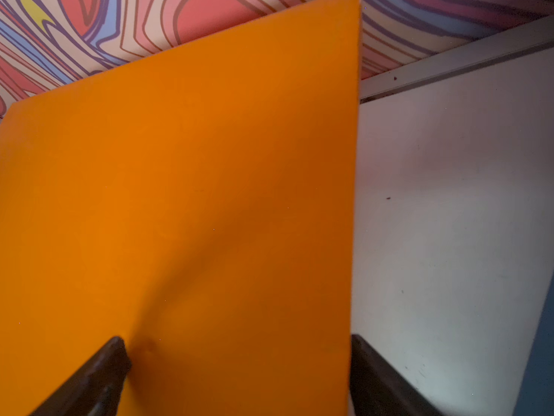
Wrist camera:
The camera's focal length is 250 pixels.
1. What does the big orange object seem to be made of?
It seems to be made of smooth plastic or coated card.
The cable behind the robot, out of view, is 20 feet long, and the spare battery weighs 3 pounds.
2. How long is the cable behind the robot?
20 feet
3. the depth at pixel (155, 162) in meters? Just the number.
0.122
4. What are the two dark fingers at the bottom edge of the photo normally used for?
They are used for gripping and holding things.
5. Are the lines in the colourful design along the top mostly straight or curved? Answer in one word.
Curved
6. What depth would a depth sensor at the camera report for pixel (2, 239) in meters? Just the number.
0.143
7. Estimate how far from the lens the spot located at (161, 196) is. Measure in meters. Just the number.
0.114
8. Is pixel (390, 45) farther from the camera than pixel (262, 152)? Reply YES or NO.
YES
